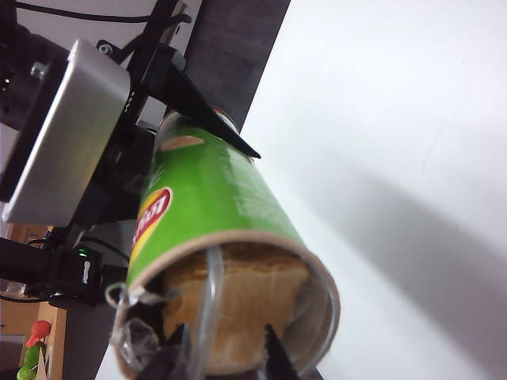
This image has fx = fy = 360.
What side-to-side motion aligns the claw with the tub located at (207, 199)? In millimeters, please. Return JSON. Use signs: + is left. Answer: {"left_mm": 10}
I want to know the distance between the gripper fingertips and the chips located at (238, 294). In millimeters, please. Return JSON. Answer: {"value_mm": 19}
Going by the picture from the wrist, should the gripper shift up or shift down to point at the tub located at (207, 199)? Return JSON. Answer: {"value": "up"}
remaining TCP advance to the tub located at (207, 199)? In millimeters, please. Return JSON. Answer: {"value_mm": 46}
